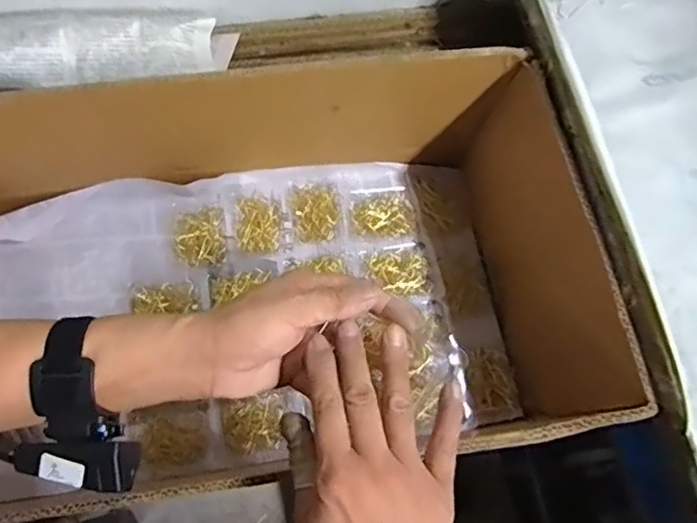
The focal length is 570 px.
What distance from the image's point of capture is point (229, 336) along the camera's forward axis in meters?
0.318

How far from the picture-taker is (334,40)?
0.602 m

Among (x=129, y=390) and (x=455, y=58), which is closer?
(x=129, y=390)

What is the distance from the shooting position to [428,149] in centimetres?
65.8

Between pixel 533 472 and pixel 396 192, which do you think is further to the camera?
pixel 533 472

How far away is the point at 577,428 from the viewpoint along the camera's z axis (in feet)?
1.374

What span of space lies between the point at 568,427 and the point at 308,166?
0.382m

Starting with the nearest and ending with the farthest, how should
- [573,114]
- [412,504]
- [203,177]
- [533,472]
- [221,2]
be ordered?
[412,504] → [573,114] → [221,2] → [203,177] → [533,472]

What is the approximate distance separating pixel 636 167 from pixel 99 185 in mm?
503

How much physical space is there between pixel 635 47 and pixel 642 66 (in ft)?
0.064

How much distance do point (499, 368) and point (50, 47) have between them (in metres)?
0.537

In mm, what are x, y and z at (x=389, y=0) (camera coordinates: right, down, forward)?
(39, -275, 604)

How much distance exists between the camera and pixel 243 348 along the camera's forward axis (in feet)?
1.054

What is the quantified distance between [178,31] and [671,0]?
0.438 meters

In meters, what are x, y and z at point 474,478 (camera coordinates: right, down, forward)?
(0.196, 0.350, 0.951)

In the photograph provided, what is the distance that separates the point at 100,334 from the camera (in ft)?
1.032

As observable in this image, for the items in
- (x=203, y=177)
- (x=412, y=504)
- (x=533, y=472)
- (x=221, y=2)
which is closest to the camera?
(x=412, y=504)

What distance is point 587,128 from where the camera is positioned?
0.485m

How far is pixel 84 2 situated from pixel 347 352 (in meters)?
0.431

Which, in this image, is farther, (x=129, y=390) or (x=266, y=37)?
(x=266, y=37)

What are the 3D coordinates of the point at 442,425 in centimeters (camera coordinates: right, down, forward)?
(5.1, 9.3, 33.2)

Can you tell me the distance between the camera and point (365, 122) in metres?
0.583

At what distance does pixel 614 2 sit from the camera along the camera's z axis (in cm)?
52.6
